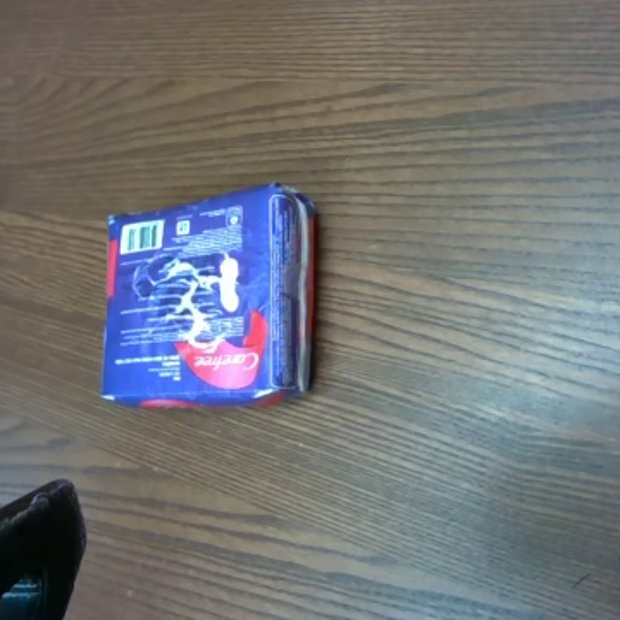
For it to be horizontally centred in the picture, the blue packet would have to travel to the right.
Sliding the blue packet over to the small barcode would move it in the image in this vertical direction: up.
